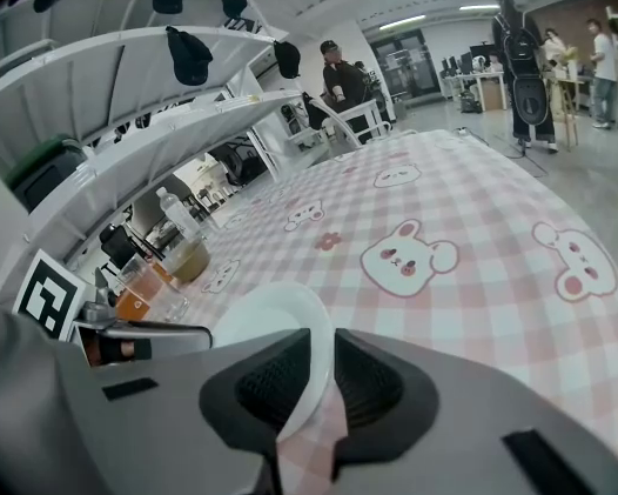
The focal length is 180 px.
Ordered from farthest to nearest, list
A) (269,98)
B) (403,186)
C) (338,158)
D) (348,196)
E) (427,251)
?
(269,98), (338,158), (348,196), (403,186), (427,251)

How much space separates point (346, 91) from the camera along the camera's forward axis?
1.284 m

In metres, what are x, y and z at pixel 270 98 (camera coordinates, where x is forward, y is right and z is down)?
(0.736, -0.209, -0.760)

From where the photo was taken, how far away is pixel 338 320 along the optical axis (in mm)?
140

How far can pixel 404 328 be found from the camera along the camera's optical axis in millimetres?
107

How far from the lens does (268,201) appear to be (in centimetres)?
50.6

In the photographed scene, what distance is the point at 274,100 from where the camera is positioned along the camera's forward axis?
0.779 m

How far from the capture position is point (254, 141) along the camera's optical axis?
57.18 inches

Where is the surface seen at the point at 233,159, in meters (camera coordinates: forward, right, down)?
(1.668, -0.801, -0.911)

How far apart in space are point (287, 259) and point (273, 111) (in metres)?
1.378

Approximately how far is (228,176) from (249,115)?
1091mm

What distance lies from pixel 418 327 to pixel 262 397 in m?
0.104

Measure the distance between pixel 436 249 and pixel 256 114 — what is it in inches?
48.29

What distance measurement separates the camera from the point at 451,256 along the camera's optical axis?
12.3 cm

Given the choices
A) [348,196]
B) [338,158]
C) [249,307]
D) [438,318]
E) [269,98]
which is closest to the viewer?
[438,318]

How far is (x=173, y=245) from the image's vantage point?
3.497ft

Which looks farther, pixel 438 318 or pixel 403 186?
pixel 403 186

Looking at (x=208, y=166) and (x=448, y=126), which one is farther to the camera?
(x=208, y=166)

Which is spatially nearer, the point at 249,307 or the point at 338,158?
the point at 249,307

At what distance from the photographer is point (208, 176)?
298.8 centimetres

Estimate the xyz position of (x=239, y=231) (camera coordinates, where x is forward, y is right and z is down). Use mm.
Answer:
(444, -181, -42)

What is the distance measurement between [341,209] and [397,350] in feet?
0.741

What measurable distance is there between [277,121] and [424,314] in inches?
72.00
